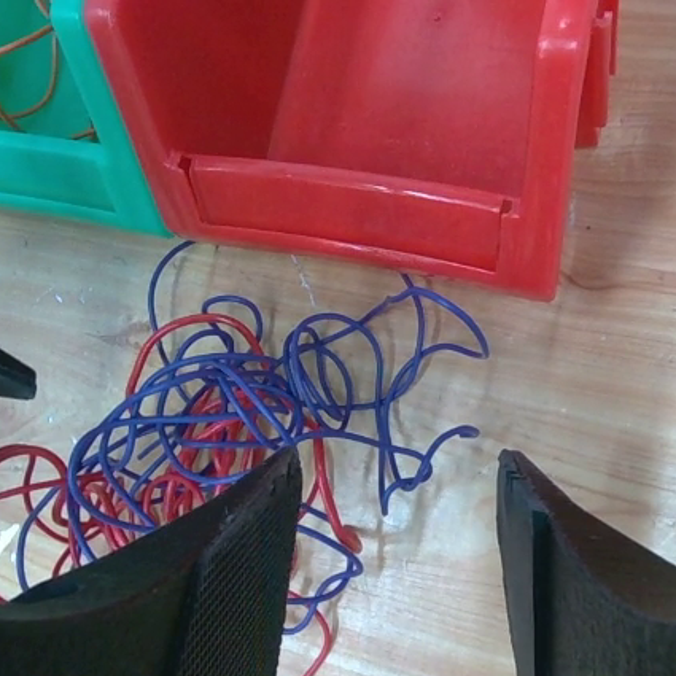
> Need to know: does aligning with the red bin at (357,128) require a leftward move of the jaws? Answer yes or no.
yes
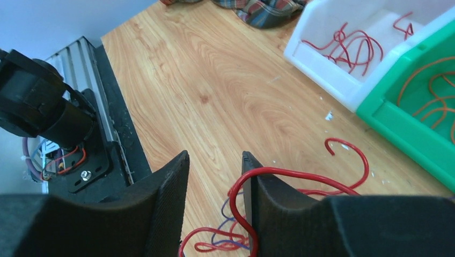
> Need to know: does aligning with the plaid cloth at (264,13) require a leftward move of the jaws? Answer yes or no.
no
